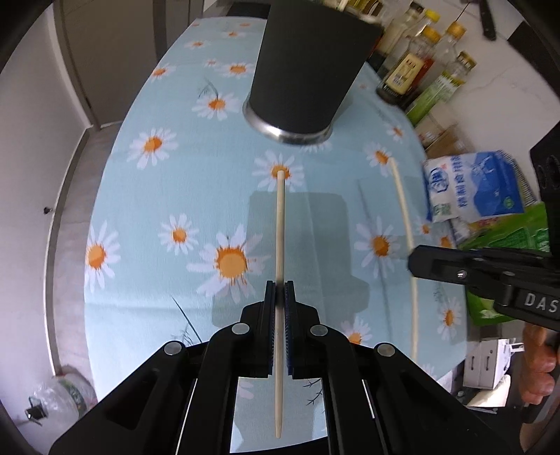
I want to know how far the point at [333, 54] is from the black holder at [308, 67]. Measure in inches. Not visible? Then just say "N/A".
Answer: Somewhere around 1.0 inches.
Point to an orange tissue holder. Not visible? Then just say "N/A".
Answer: N/A
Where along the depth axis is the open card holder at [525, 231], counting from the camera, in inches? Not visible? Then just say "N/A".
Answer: N/A
